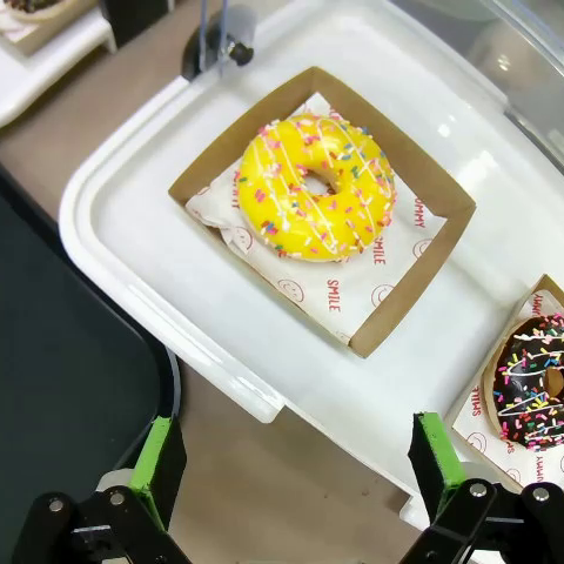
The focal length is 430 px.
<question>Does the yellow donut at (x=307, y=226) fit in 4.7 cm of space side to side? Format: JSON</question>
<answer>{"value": false}</answer>
